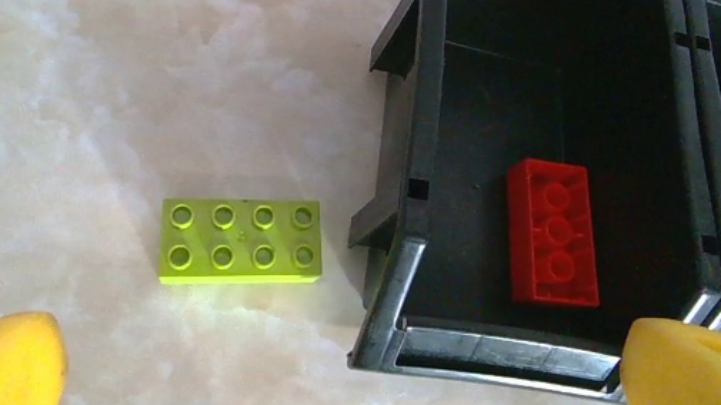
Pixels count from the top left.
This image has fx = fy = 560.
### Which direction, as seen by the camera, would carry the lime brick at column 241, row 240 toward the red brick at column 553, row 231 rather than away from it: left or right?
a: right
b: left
a

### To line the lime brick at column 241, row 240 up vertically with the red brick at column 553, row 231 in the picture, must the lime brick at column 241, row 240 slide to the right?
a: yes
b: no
a

